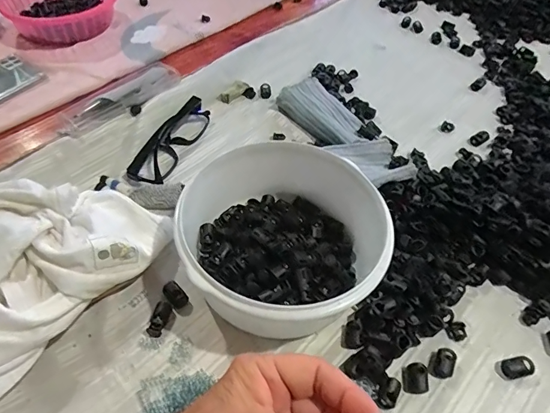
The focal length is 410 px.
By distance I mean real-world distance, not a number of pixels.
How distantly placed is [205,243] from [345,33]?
1.504 ft

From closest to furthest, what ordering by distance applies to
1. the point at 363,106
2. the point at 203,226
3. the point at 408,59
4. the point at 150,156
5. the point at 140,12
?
the point at 203,226, the point at 150,156, the point at 363,106, the point at 408,59, the point at 140,12

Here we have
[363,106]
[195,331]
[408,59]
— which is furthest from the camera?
[408,59]

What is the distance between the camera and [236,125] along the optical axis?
19.57 inches

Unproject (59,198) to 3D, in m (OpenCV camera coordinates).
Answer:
(-0.187, -0.007, 0.336)

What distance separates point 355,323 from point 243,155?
0.547ft

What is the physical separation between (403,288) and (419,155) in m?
0.191

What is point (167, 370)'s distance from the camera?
30.8 centimetres

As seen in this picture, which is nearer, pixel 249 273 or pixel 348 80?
pixel 249 273

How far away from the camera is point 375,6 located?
71.7cm

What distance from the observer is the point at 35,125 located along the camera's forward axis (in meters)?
0.487

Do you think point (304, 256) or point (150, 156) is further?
point (150, 156)

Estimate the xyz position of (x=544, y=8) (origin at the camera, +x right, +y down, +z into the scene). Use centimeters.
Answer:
(41.1, -30.5, 66.9)

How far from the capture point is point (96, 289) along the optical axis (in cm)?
30.6

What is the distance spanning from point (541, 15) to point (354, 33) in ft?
0.928

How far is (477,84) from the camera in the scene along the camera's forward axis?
0.570 m

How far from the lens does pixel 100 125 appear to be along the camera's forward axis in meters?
0.461

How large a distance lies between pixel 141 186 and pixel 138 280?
0.105 m

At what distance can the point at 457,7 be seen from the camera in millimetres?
704

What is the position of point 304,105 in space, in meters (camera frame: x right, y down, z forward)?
(0.034, -0.118, 0.482)

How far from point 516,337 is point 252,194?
0.247m

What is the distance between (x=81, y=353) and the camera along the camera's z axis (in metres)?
0.309

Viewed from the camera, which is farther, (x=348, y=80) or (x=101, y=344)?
(x=348, y=80)
